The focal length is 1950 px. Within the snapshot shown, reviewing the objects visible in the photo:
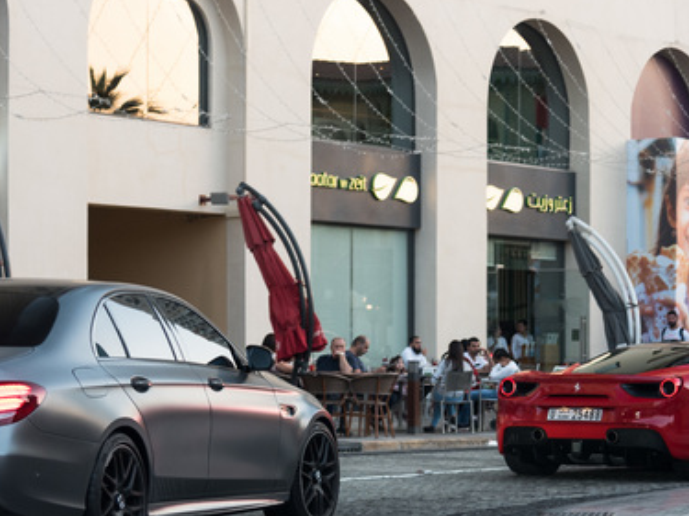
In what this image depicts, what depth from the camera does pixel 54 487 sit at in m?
8.87

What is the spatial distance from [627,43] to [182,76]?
12.3 meters

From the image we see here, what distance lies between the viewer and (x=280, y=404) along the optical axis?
36.7ft

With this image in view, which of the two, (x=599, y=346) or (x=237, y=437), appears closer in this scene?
(x=237, y=437)

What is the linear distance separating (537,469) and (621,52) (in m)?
23.2

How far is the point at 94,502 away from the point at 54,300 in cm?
106

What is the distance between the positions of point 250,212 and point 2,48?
421 centimetres

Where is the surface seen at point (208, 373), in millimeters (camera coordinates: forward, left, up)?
(10576, 736, -626)

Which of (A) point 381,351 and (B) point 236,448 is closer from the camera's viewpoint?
(B) point 236,448

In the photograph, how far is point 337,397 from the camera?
25.7 meters

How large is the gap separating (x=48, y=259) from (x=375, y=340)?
26.7ft

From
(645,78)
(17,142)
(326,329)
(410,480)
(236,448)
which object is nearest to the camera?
(236,448)

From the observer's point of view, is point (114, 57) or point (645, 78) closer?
point (114, 57)

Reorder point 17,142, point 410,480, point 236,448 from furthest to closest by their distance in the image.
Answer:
point 17,142 → point 410,480 → point 236,448

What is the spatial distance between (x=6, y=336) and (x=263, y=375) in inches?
95.4

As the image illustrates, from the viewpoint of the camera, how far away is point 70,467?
897 cm

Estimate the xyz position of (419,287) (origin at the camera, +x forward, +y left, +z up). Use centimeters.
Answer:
(3497, -135, -52)

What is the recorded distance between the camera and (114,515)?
9427 millimetres

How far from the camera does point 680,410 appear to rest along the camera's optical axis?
16192 mm

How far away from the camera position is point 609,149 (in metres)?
39.1

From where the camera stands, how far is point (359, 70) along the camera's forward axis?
34.0 m

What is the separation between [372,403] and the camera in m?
26.3

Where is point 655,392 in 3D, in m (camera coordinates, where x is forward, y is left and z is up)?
(16.14, -2.55, -1.10)
